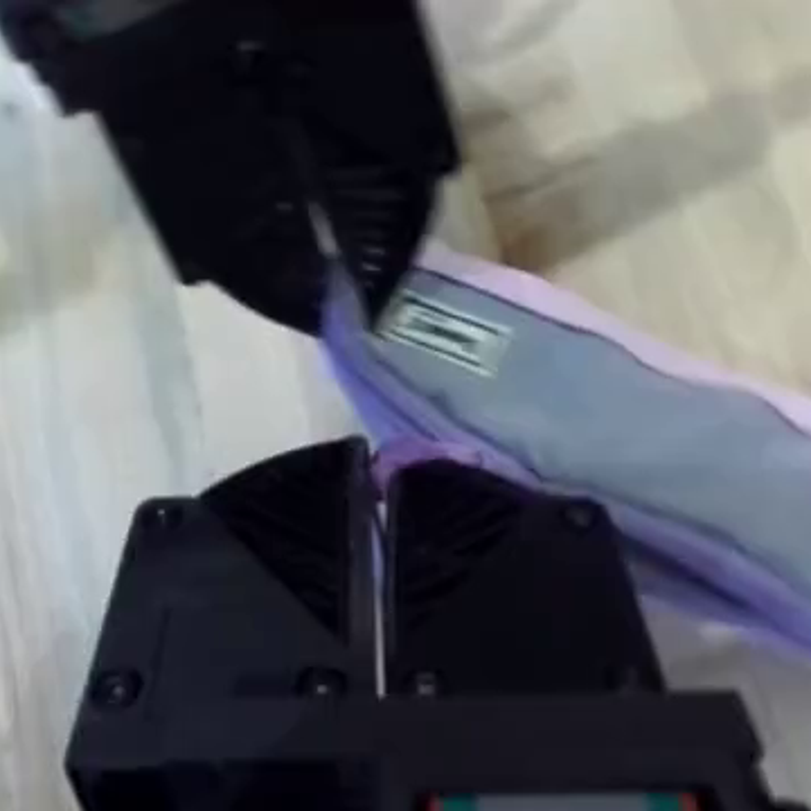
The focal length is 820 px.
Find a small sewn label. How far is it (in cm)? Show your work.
Location: (426, 325)
Endpoints: (390, 311), (504, 354)
Span in pixels = sqrt((504 - 390)^2 + (354 - 311)^2) = 122 px
Physical span ≈ 4.0 cm
Depth = focal length * physical span / span in pixels = 820 * 4.0 / 122 = 26.9 cm
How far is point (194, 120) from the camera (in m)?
0.20
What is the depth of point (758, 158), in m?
0.31
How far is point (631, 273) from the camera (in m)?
0.32
